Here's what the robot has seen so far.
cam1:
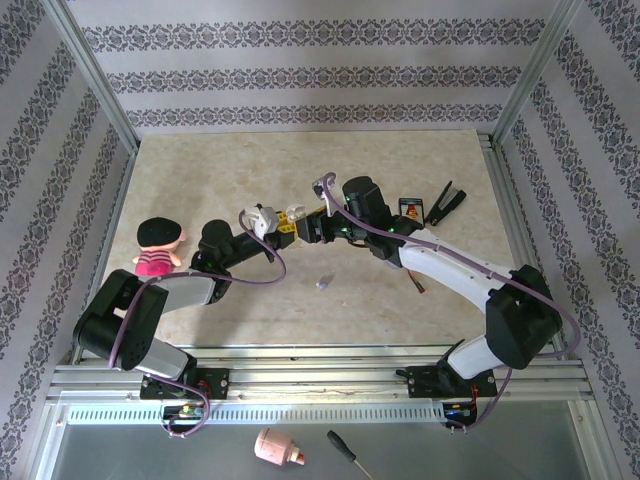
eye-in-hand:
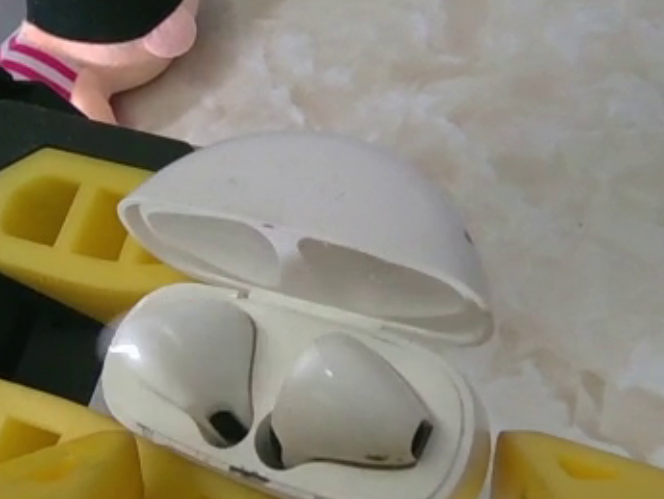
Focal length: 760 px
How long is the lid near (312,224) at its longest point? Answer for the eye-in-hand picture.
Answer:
4.1 cm
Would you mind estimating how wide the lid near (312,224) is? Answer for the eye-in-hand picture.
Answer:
2.1 cm
